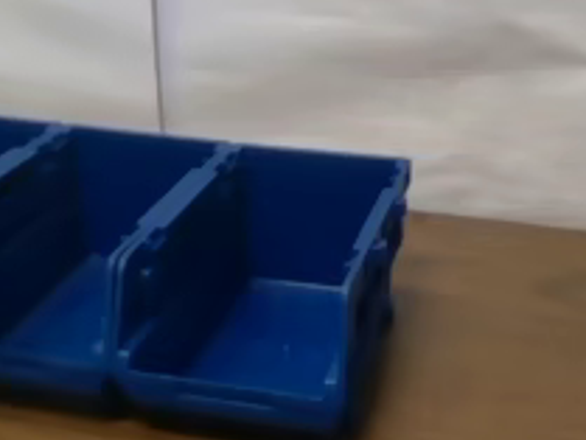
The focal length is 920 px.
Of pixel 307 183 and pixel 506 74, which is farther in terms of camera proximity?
pixel 506 74

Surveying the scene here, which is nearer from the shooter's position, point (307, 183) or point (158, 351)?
point (158, 351)

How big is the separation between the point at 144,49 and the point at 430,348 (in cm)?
27.9

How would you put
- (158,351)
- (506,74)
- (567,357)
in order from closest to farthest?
(158,351)
(567,357)
(506,74)

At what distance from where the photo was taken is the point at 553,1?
0.519m

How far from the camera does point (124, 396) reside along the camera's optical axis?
0.383 meters

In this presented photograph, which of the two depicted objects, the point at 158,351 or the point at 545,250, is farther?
the point at 545,250

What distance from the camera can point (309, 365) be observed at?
43.7 cm

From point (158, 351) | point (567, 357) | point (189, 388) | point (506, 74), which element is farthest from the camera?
point (506, 74)

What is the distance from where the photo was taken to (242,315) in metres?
0.474

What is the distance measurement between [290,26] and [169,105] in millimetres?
100

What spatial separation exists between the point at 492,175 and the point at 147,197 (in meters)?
0.211

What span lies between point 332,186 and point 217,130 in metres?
0.157

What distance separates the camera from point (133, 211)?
51.7 centimetres

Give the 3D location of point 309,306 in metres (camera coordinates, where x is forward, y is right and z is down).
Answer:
(0.484, 0.010, 0.047)

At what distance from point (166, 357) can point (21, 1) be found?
12.55 inches

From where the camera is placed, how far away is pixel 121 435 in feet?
1.297

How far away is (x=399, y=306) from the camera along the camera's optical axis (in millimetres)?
500

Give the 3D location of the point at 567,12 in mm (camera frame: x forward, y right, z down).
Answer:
(519, 155, -116)

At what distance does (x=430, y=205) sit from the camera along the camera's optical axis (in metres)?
0.590

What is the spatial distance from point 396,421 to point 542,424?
66mm

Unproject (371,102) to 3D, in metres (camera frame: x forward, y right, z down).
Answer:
(0.573, 0.050, -0.071)

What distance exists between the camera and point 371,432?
1.301 ft
